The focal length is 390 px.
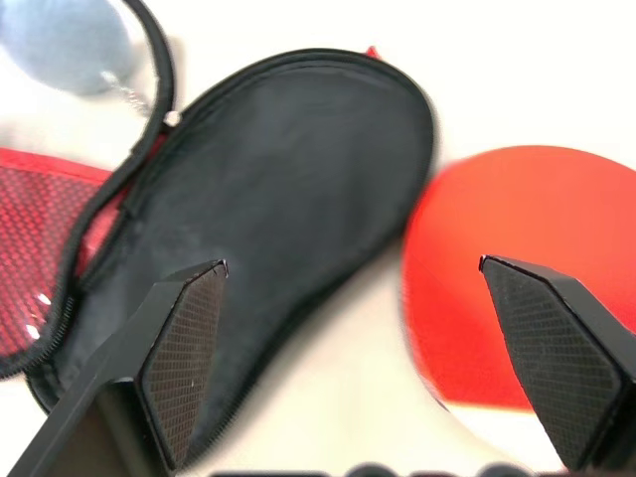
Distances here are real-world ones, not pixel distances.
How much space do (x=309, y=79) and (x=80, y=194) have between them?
154mm

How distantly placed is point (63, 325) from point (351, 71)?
0.22 metres

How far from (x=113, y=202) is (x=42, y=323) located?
0.07 metres

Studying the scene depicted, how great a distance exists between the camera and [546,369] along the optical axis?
0.08m

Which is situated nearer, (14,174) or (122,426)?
(122,426)

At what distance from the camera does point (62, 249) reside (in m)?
0.21

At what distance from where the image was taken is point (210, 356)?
93 mm

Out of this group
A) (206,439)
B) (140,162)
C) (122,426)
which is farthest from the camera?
(140,162)

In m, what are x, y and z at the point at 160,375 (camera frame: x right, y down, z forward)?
(-0.025, 0.023, 0.064)

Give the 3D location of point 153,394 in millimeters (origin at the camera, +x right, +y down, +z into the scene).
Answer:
(-25, 25, 61)

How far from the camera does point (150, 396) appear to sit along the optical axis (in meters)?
0.06

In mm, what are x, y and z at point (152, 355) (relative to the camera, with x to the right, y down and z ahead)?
(-26, 19, 62)

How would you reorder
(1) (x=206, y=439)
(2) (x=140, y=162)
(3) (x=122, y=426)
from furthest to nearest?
1. (2) (x=140, y=162)
2. (1) (x=206, y=439)
3. (3) (x=122, y=426)

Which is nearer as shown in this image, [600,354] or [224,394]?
[600,354]

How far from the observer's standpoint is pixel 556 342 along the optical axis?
7.2 centimetres

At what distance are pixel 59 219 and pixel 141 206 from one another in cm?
4.6

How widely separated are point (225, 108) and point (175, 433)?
0.706ft

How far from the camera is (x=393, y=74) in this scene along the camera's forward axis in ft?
0.76

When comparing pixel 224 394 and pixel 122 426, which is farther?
pixel 224 394

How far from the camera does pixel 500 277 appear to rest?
0.315ft

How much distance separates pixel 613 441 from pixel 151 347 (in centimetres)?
7.5

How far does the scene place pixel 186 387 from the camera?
0.07 m

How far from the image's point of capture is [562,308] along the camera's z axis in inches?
2.79
